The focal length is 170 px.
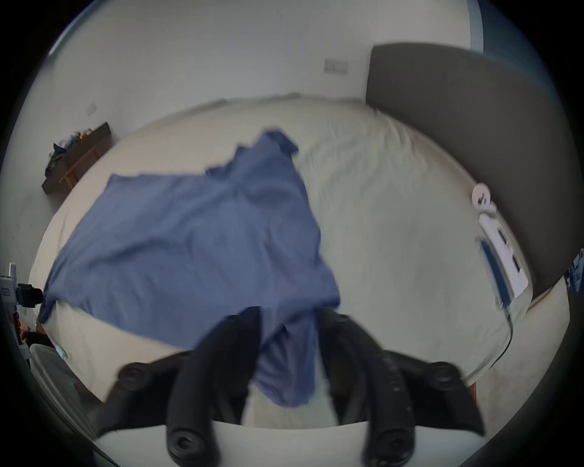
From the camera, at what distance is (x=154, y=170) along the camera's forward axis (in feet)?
1.06

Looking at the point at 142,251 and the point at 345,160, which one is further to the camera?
the point at 345,160

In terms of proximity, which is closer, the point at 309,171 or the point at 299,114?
the point at 309,171

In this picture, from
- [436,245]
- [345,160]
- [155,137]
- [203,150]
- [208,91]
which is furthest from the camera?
[208,91]

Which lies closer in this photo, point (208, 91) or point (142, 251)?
point (142, 251)

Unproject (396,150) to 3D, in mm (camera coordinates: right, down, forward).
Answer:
(296, -236, 396)

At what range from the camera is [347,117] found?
1.860ft

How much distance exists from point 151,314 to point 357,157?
18.62 inches

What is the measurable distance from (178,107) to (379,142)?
1.40m

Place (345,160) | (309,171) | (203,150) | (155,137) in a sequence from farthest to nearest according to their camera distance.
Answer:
(155,137) > (203,150) > (345,160) > (309,171)

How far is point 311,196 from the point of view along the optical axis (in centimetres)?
26.0

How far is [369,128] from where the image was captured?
0.50m

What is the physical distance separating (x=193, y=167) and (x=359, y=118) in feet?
2.17

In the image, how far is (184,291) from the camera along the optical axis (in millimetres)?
196

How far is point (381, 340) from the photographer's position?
138mm

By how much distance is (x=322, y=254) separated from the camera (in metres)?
0.20

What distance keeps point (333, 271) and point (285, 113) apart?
2.114ft

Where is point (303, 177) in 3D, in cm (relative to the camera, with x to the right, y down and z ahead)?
(1.9, -10.0, 29.3)

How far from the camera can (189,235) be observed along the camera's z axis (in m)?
0.25

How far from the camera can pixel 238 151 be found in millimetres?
347

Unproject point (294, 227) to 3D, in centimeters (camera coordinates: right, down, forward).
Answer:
(0.4, -1.0, 24.8)

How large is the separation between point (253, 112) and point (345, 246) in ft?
2.23

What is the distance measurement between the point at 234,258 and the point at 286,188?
0.488 feet
